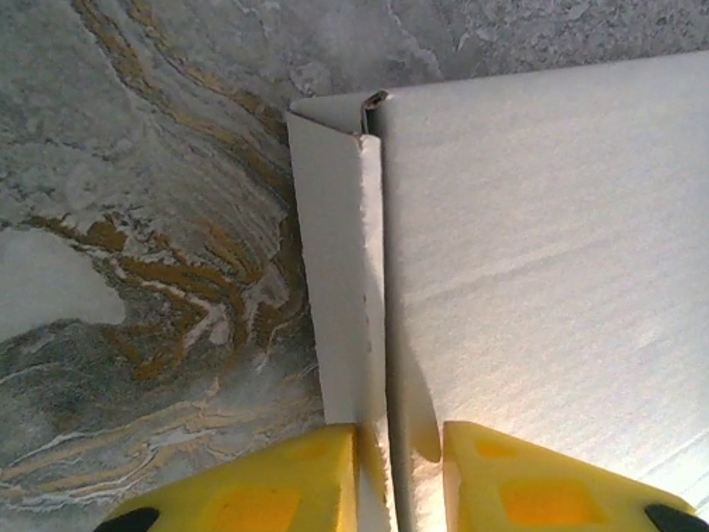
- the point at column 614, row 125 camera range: 9.1 centimeters.
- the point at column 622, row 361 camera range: 11.5 centimeters.
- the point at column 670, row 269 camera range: 11.3 centimeters.
